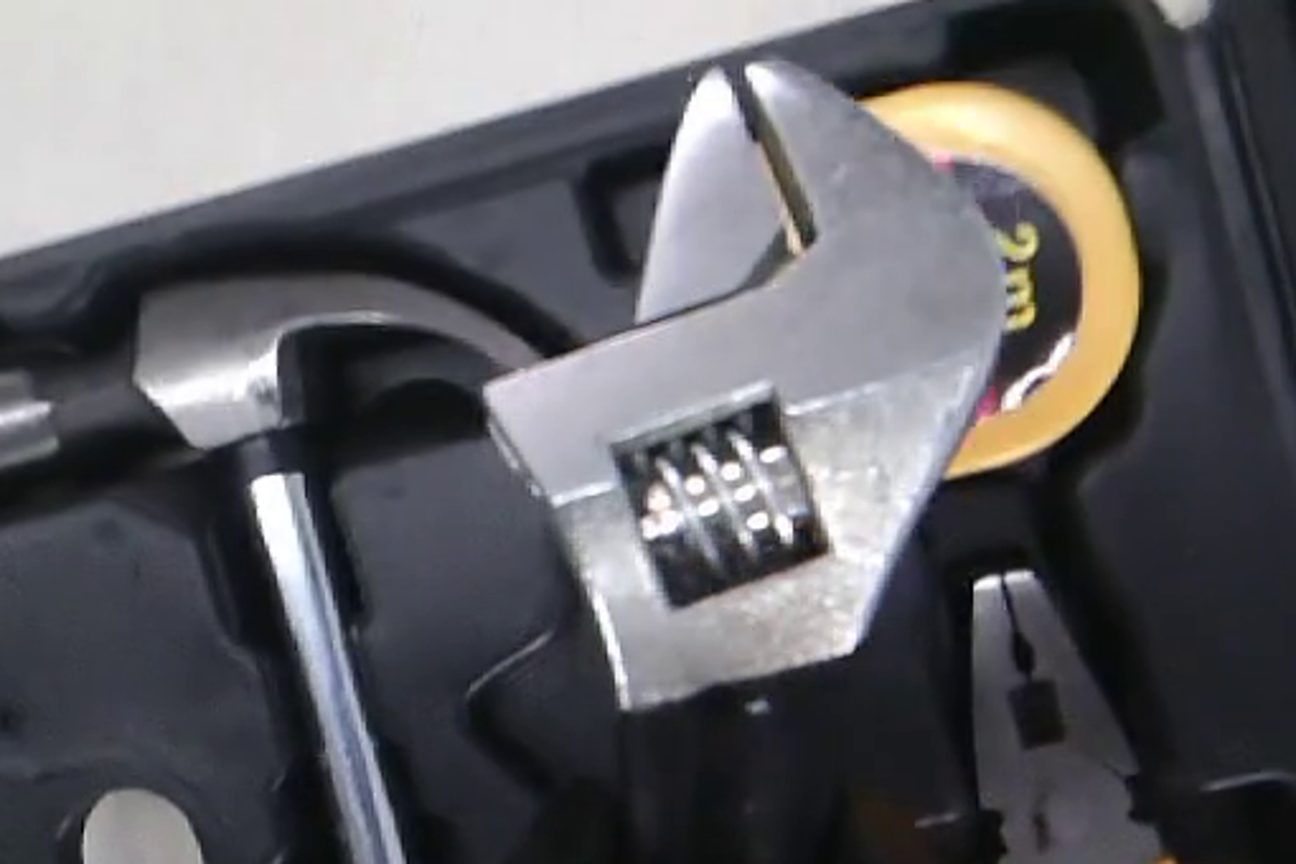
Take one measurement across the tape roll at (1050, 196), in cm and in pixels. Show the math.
True span ≈ 5.3 cm
Opposite edges: (981, 85), (1059, 440)
Span in pixels = √((1059 - 981)² + (440 - 85)²) = 363 px
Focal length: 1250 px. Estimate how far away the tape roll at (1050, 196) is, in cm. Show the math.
Distance = focal length · true span / span in pixels = 1250 · 5.3 / 363 = 18.3 cm
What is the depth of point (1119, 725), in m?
0.198
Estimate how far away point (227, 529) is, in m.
0.203
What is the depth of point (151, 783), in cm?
20.1
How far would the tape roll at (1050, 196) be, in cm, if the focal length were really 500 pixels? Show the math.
Distance = focal length · true span / span in pixels = 500 · 5.3 / 363 = 7.3 cm
